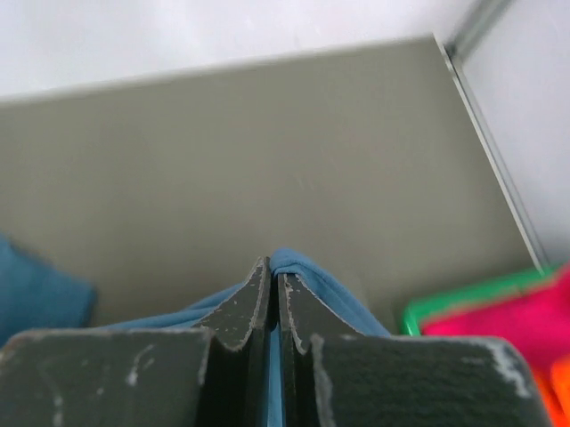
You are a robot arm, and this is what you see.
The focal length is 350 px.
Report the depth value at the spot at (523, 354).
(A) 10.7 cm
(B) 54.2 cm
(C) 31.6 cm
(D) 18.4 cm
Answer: (C) 31.6 cm
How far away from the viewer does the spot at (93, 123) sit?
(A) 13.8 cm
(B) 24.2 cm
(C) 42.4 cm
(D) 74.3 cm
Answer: (C) 42.4 cm
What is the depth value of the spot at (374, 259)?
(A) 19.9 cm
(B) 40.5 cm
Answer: (B) 40.5 cm
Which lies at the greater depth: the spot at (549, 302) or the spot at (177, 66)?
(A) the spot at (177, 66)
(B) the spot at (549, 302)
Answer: (A) the spot at (177, 66)
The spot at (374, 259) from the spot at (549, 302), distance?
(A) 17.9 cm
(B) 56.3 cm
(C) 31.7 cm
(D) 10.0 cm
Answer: (A) 17.9 cm
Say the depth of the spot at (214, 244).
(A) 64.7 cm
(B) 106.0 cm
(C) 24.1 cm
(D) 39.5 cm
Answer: (D) 39.5 cm
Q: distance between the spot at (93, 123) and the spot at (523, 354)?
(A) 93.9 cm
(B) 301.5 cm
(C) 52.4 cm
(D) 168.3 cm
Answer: (C) 52.4 cm
